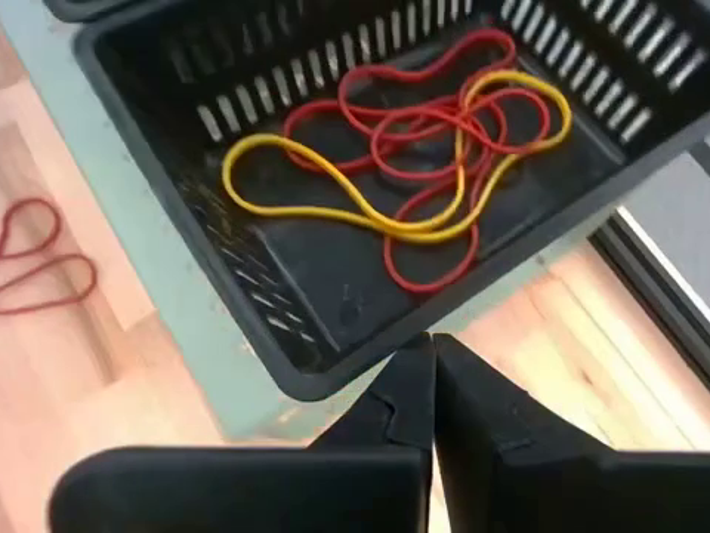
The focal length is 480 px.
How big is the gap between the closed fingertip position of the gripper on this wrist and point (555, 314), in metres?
0.236

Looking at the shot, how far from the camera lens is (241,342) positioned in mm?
153

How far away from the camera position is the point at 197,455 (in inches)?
1.41

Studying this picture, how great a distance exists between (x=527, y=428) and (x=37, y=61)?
0.211 meters

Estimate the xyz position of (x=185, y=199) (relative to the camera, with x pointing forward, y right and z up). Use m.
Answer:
(0.171, -0.058, 0.023)

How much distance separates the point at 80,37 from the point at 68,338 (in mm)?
190

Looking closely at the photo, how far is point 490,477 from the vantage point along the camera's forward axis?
6.0 cm

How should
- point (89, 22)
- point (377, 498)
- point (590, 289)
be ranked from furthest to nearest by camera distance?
point (590, 289) → point (89, 22) → point (377, 498)

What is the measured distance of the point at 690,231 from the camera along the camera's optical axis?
4.114 feet

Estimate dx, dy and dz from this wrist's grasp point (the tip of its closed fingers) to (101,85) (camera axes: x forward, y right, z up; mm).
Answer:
(72, -110, 85)

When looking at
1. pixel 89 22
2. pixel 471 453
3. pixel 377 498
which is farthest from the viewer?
pixel 89 22

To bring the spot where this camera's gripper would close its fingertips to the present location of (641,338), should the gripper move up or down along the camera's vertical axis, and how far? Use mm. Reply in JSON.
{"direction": "down", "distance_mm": 29}

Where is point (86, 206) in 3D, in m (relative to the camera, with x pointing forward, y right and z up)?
(0.334, -0.179, 0.040)

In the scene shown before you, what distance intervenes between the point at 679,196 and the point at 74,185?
4.837ft

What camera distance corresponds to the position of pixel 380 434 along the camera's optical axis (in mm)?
62

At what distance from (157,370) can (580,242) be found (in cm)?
29.3

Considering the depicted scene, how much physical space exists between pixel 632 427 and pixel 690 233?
1.239m

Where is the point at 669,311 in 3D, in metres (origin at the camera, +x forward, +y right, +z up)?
(0.298, 0.207, -0.030)

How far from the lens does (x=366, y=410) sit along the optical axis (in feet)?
0.225

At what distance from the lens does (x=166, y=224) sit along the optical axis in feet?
0.545

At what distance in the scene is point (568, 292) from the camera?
318 mm

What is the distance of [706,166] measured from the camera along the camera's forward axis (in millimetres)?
1325

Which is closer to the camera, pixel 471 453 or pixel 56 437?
pixel 471 453

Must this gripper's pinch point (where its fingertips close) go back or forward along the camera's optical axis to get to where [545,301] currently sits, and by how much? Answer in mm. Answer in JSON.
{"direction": "forward", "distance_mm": 207}

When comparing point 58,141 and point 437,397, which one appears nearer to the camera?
point 437,397
